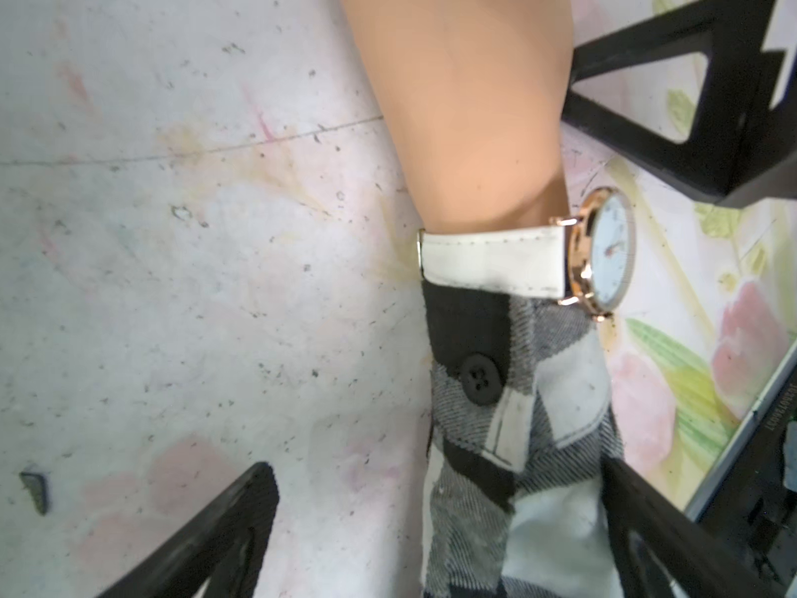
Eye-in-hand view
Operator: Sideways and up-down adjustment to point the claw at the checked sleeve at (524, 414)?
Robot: Correction is 0.9 inches right and 0.9 inches up.
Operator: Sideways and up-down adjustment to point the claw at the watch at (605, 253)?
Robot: Correction is 1.7 inches right and 2.2 inches up.
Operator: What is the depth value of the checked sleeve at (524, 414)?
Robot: Depth: 3.3 inches.
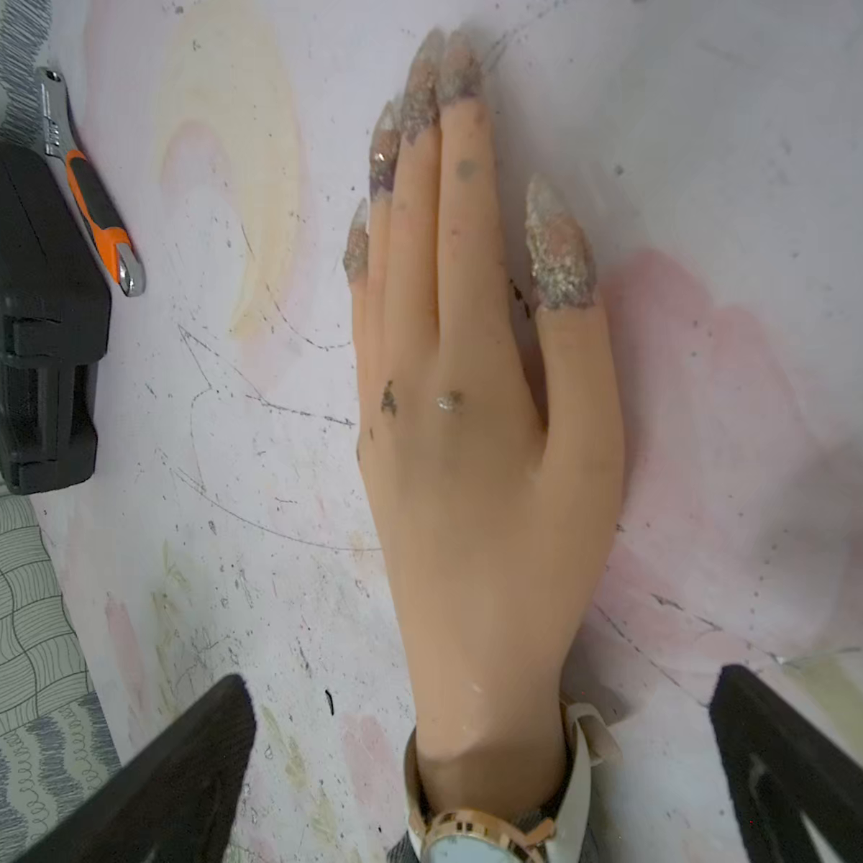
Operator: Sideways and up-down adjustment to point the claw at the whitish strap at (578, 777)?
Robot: Correction is 1.0 inches right and 1.9 inches down.
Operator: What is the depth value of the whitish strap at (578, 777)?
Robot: Depth: 5.0 inches.
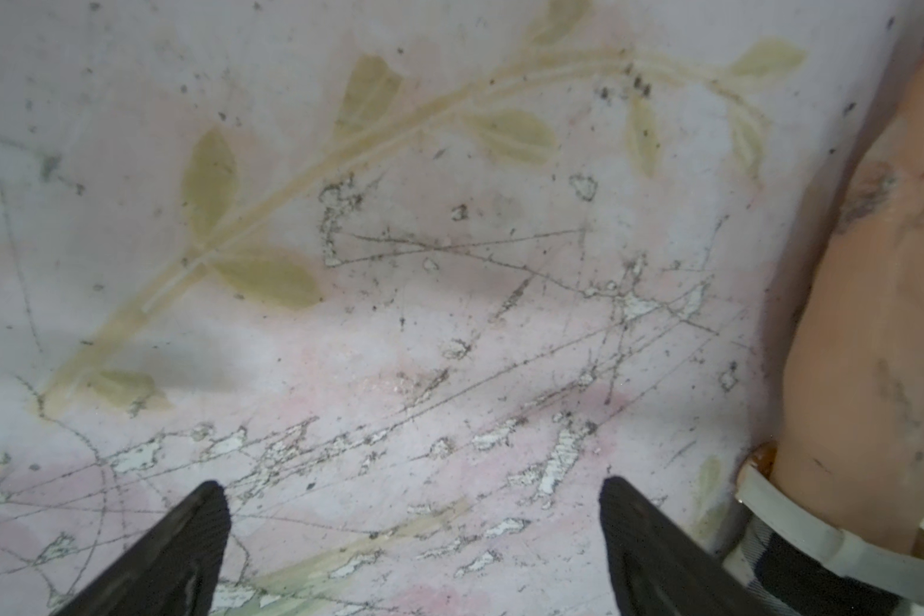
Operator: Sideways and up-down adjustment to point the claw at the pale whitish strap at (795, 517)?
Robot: Correction is 6.2 inches right and 2.7 inches down.
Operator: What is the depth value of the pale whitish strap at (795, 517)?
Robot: Depth: 6.5 inches.
